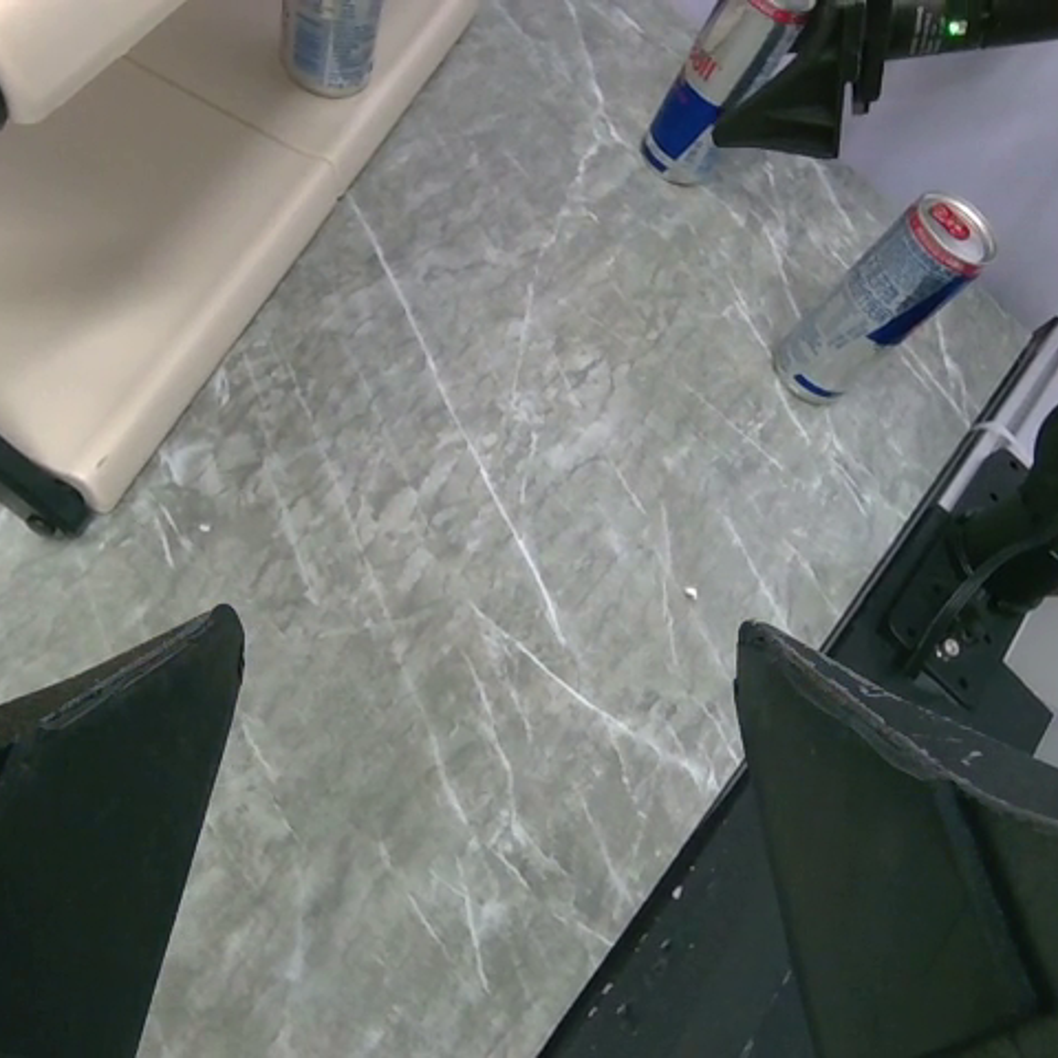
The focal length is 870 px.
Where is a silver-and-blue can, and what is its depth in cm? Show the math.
Location: (329, 34)
Edge pixels: (283, 48), (373, 48)
Size in pixels = 373 - 283 = 90 px
Real size ≈ 4.9 cm
Depth = focal length * real size / size in pixels = 870 * 4.9 / 90 = 47.4 cm
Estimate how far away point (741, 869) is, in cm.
39.8
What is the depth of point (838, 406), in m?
0.56
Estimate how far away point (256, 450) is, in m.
0.41
